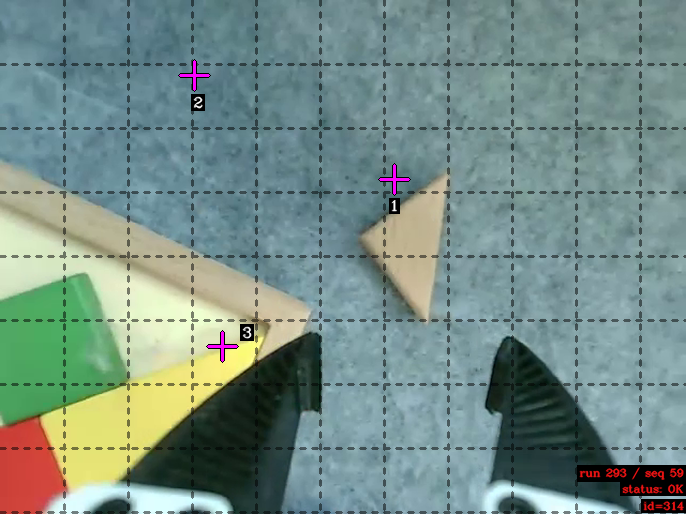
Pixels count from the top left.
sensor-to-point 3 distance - 150 mm
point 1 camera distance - 158 mm
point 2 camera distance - 153 mm
